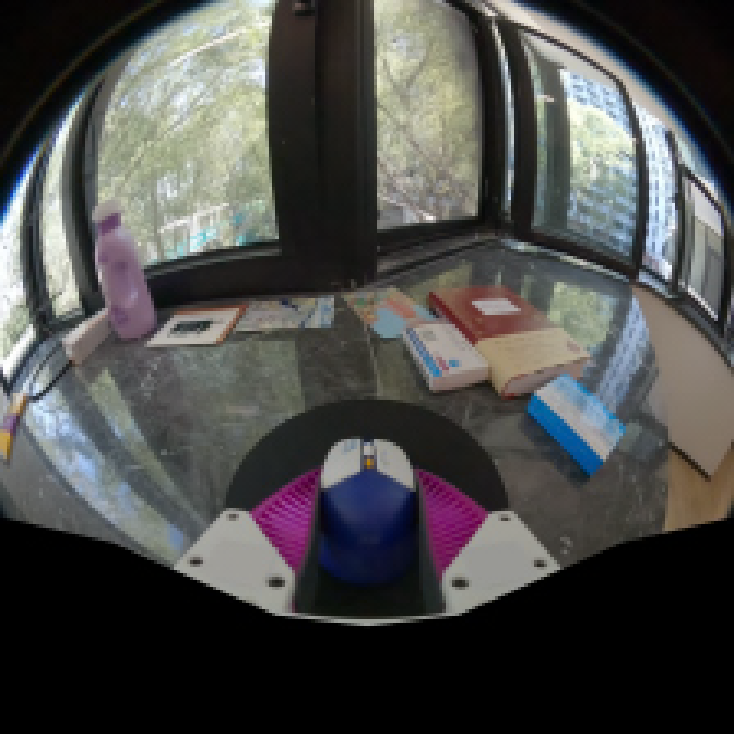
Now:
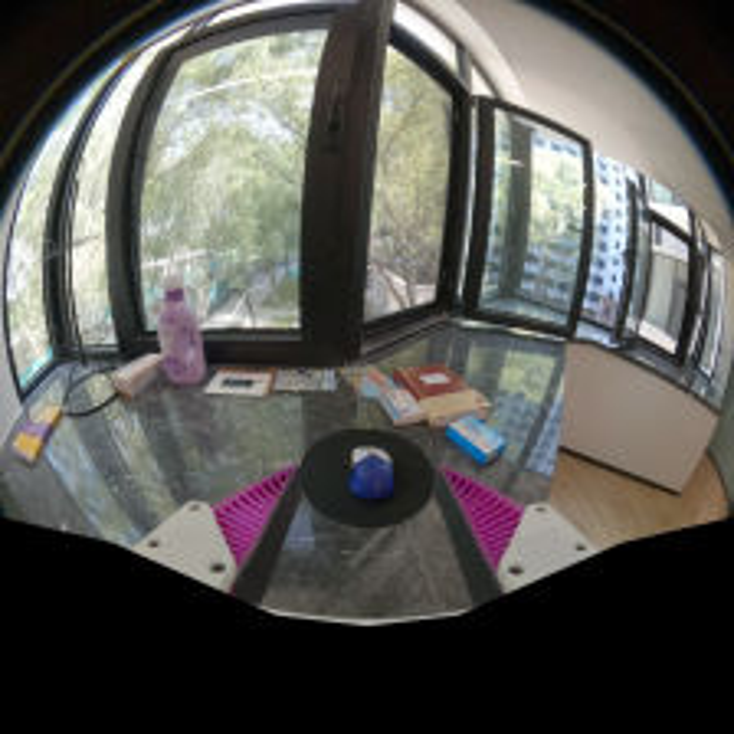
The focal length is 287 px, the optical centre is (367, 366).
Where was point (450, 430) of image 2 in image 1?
[536, 405]
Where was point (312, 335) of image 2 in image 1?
[297, 248]
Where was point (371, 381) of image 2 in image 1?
[392, 311]
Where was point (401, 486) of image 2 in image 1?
hidden
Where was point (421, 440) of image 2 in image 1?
[479, 424]
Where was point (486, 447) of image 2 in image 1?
[600, 442]
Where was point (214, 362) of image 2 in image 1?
[171, 304]
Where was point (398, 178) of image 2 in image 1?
[413, 62]
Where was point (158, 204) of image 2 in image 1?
[112, 140]
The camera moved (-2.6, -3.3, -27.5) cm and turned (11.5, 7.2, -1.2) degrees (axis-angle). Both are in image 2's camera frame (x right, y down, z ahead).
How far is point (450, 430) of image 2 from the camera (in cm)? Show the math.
Same point in image 1: (536, 405)
Lens distortion: too large to triangulate
Depth ~ 52.8 cm
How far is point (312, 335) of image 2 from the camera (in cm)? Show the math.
Same point in image 1: (297, 248)
Lens distortion: too large to triangulate
Depth ~ 71.4 cm
